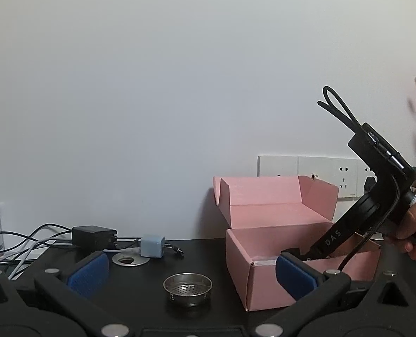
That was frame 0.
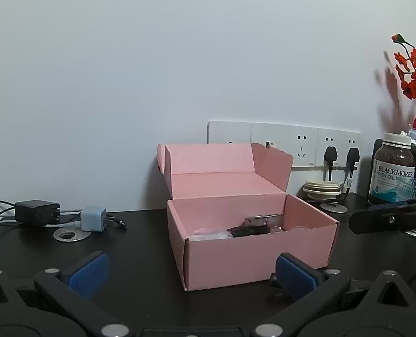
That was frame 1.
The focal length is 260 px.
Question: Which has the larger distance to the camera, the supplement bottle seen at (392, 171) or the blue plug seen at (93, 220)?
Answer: The supplement bottle

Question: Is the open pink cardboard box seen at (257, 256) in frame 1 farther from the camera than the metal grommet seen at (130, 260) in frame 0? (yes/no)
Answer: No

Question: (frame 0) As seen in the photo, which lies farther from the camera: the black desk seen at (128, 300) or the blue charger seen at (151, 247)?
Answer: The blue charger

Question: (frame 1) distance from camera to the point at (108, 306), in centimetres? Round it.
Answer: 20cm

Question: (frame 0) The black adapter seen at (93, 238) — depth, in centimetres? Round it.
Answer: 38cm

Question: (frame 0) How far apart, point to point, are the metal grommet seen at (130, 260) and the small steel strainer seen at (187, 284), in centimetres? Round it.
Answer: 12cm

